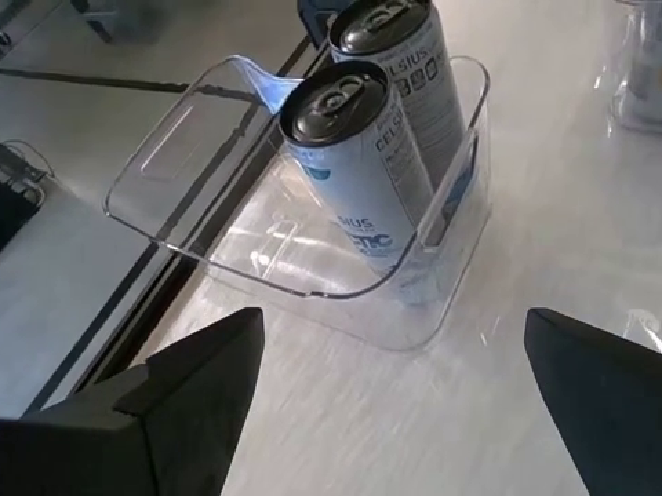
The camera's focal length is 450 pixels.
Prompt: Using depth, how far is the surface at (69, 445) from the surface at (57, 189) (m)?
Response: 3.036 m

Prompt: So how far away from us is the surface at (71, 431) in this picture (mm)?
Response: 47 mm

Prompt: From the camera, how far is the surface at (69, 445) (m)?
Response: 0.047 m

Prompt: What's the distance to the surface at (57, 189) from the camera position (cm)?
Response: 264.4 cm

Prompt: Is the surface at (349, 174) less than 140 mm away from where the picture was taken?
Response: no

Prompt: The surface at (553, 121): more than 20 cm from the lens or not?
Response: yes

